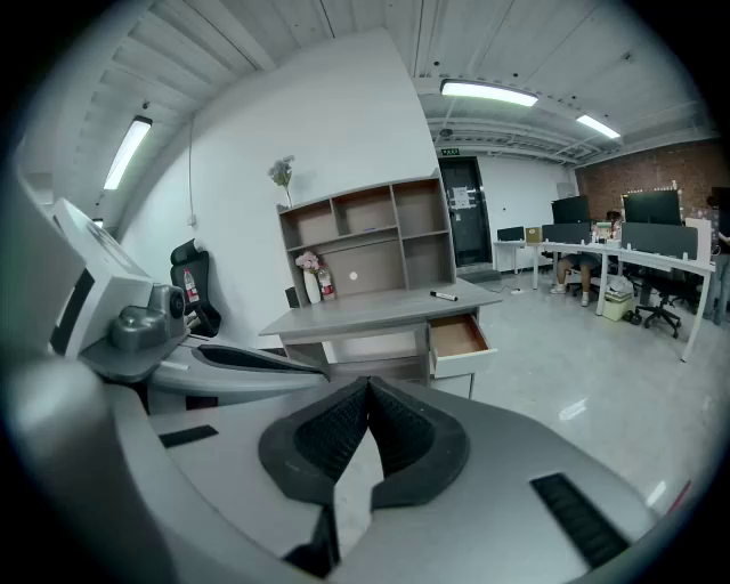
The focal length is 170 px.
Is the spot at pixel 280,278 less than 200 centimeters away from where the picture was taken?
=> Yes.
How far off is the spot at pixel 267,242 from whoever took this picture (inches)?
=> 41.4 inches.
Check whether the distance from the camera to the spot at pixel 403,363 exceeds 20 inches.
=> Yes.
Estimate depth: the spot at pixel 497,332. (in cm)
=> 144.5 centimeters.
